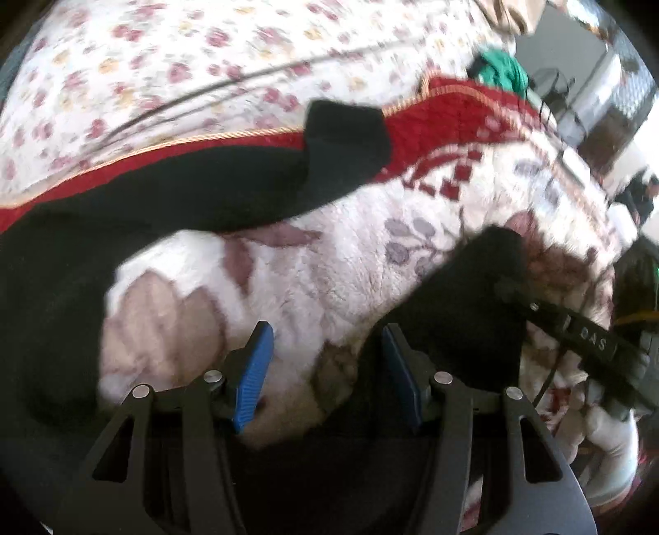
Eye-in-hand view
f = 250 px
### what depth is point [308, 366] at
12.8 cm

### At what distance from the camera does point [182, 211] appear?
14.7 cm

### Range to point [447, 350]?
14.6 cm

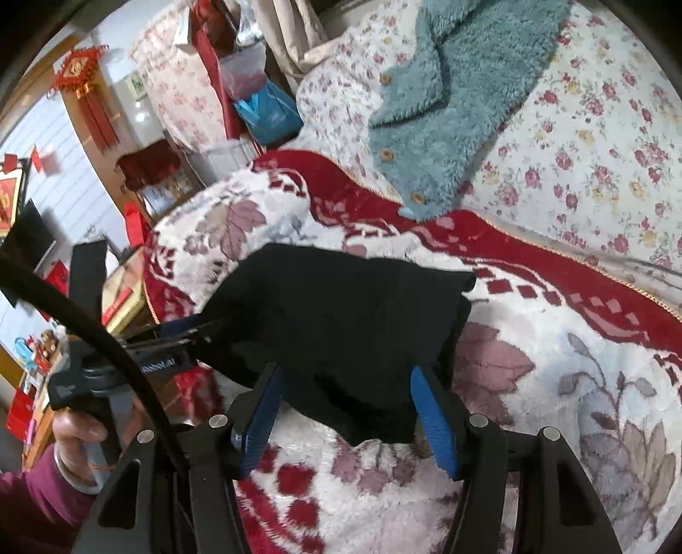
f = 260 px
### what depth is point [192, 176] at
113.3 cm

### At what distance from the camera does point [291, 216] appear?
50.1 cm

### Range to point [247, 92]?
66.2 cm

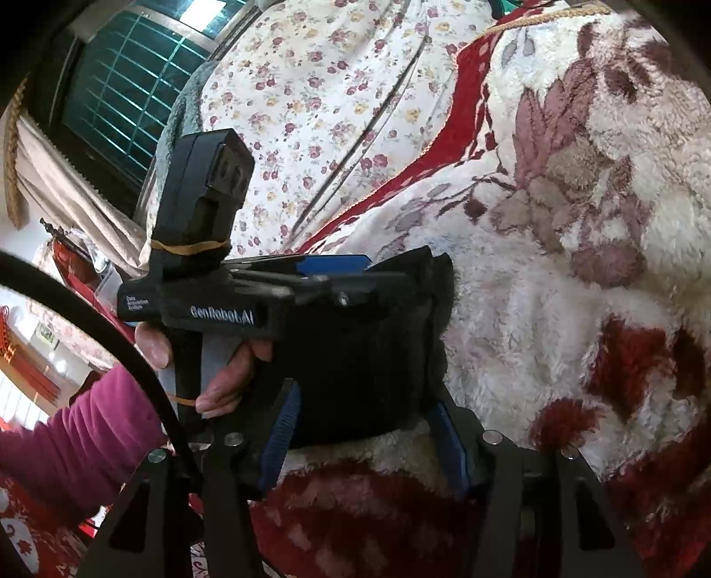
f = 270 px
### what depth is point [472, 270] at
14.5 cm

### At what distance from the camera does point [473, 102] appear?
24.0 cm

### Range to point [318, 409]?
13.4 cm

